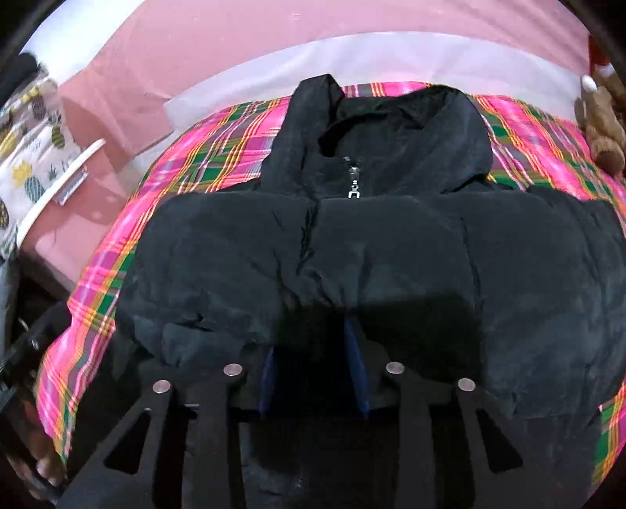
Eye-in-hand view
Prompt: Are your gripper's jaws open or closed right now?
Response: They are open.

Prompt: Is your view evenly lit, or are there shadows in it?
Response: There are shadows, including a dark one cast across the lower middle of the view.

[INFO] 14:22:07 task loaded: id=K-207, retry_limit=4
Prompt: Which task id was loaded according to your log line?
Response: K-207

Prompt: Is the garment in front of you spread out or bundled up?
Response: It is spread out flat with its collar at the far end.

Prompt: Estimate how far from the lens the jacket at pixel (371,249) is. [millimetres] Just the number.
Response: 141

